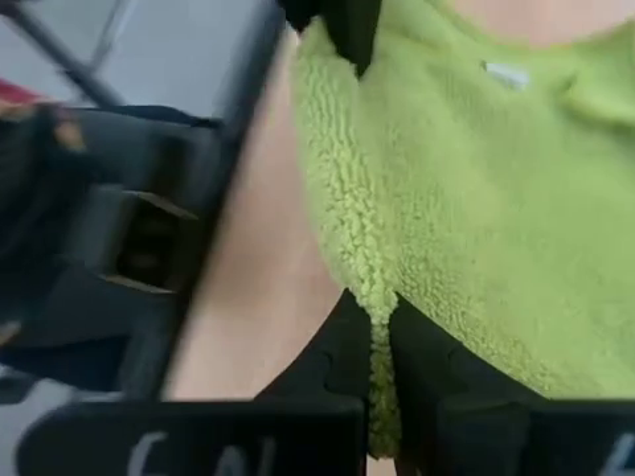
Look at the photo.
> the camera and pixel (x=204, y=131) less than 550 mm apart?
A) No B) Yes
B
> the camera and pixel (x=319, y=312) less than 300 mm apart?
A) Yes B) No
A
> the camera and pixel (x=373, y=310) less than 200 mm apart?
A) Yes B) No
A
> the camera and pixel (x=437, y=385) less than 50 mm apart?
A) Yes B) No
B
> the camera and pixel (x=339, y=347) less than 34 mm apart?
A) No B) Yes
A
